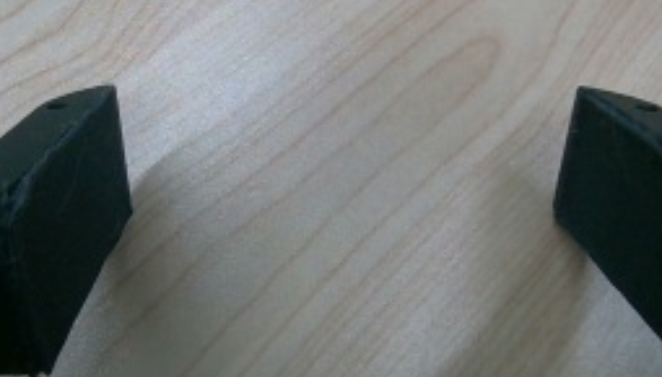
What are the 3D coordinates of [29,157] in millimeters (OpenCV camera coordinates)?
(-39, -4, 71)

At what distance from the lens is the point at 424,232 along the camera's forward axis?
11.2 centimetres

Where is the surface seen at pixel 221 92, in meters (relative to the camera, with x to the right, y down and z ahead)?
(-0.023, -0.021, 0.118)

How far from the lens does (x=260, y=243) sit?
0.358 feet

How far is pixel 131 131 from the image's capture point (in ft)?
0.378

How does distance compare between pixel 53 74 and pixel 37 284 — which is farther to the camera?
pixel 53 74

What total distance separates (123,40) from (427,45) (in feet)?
0.222

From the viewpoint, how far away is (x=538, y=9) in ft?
0.425

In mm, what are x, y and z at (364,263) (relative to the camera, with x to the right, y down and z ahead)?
(6, 14, 109)

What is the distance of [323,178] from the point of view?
0.374 feet

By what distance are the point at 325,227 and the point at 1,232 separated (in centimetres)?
6.0

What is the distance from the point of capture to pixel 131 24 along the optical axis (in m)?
0.122

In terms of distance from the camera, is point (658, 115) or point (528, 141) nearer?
point (658, 115)

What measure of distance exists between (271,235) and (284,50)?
4.1cm

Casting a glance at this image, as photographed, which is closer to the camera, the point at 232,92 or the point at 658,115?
the point at 658,115

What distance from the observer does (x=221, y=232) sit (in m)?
0.109

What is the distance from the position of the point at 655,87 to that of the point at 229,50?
3.71 inches

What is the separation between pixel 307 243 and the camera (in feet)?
0.360

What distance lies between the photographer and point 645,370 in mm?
107

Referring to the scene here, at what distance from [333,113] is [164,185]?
0.123 ft

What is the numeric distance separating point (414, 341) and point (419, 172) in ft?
0.107
